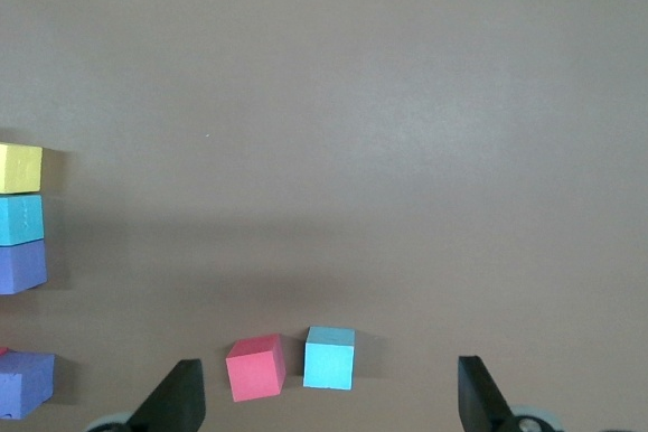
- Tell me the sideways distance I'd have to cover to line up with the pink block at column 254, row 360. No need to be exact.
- 5 inches left.
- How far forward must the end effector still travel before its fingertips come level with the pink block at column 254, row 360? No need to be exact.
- 14 inches.
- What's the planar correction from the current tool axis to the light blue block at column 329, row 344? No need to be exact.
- Shift 1 inch left and 6 inches down.
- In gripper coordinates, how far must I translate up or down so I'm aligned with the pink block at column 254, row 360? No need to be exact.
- Move the gripper 7 inches down.
